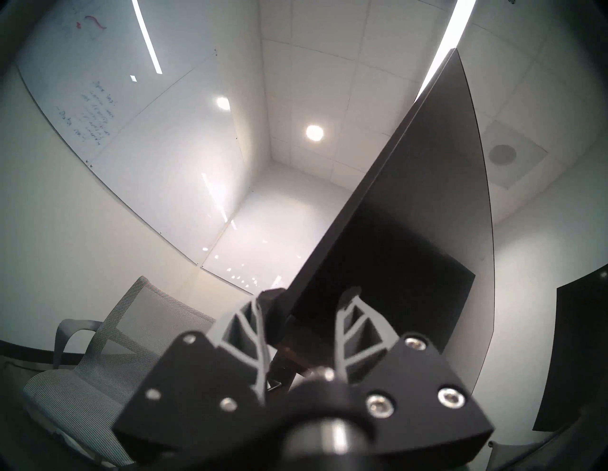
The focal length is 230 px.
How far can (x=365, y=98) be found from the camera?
6.516 feet

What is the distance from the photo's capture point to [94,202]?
1.145 metres

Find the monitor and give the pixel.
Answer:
[394,230]

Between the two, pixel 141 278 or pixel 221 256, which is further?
pixel 221 256

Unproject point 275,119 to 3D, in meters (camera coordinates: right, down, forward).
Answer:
(-0.325, -1.376, 2.699)

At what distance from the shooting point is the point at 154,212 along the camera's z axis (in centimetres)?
165.6

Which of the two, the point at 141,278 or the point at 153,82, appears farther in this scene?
the point at 153,82

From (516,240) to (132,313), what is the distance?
309.3cm

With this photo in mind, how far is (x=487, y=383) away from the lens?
5.182ft

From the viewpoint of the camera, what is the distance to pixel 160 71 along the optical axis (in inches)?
46.49

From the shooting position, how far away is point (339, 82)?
1968mm

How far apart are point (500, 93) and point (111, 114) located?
2.546 meters

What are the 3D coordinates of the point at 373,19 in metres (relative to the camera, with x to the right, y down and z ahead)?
(0.515, -1.547, 1.395)

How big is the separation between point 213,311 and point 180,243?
85.5 centimetres

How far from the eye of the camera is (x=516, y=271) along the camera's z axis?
1853 millimetres

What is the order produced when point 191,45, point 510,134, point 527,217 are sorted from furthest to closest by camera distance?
1. point 527,217
2. point 510,134
3. point 191,45

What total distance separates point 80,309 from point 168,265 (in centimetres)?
86.4

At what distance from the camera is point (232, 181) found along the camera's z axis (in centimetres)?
255.8
